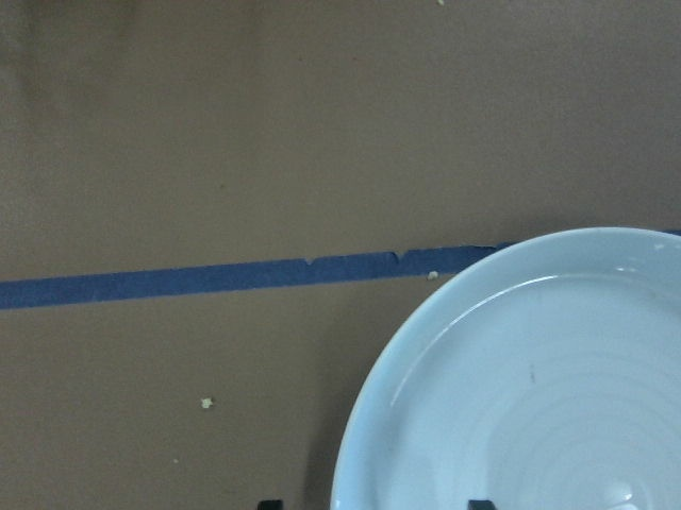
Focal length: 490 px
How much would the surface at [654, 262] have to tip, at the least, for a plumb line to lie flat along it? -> approx. 49 degrees
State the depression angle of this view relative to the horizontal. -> approx. 80 degrees
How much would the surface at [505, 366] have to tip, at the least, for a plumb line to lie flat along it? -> approx. 84 degrees
